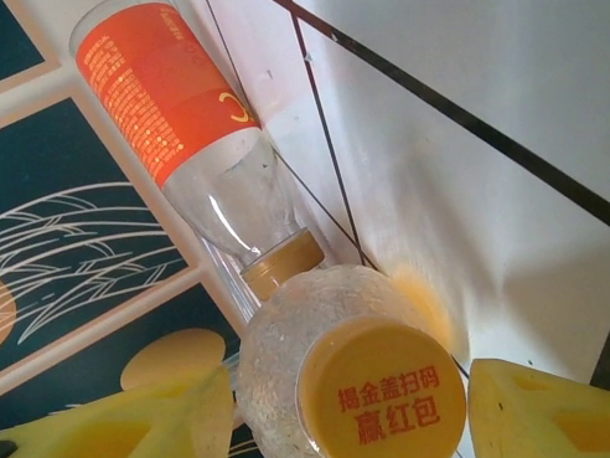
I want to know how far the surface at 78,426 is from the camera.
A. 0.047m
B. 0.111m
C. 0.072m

C

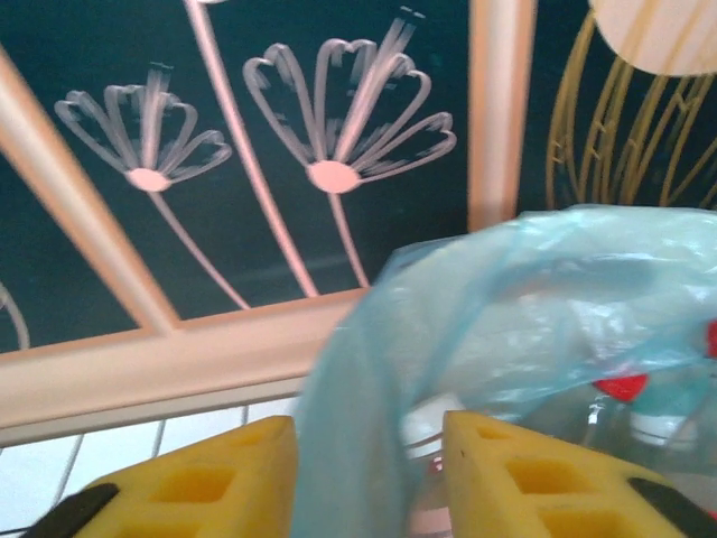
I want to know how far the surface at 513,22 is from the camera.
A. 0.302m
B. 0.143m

A

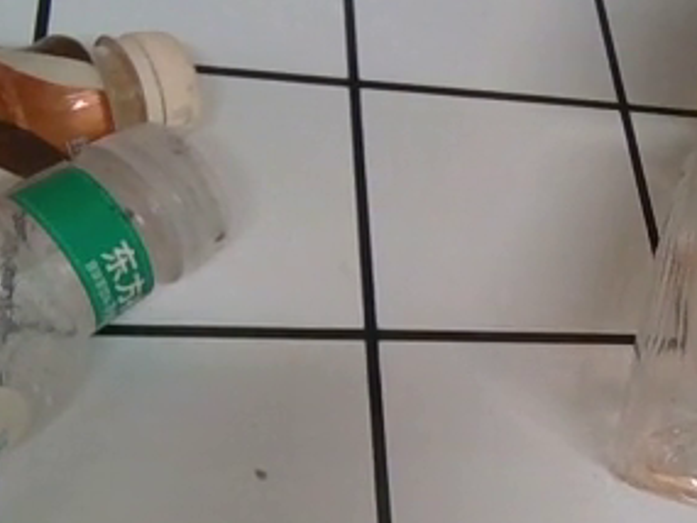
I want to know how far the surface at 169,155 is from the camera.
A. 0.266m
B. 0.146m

A

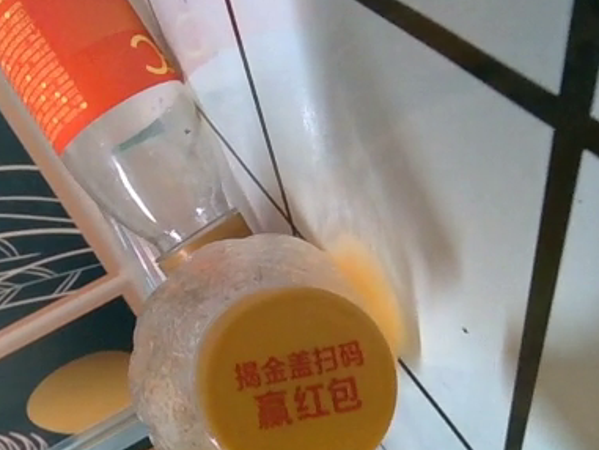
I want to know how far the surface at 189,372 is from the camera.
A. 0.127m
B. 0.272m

A

